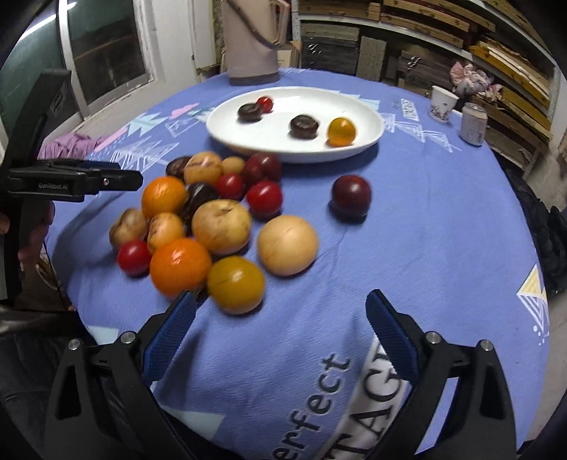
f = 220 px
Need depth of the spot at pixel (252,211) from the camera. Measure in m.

Estimated at 0.188 metres.

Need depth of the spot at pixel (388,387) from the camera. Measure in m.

Estimated at 0.102 metres.

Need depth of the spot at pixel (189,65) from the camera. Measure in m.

Estimated at 1.159 metres.

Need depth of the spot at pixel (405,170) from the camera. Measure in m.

Estimated at 0.244 metres.

